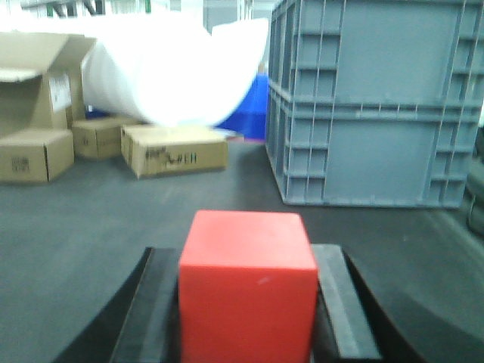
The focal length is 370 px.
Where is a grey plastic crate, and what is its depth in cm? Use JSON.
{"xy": [397, 155], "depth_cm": 78.6}
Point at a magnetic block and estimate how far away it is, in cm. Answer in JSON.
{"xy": [247, 283], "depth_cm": 9.1}
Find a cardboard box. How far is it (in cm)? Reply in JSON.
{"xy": [34, 154], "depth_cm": 88.1}
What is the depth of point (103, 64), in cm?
118.8
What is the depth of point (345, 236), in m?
0.699
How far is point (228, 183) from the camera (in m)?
0.961
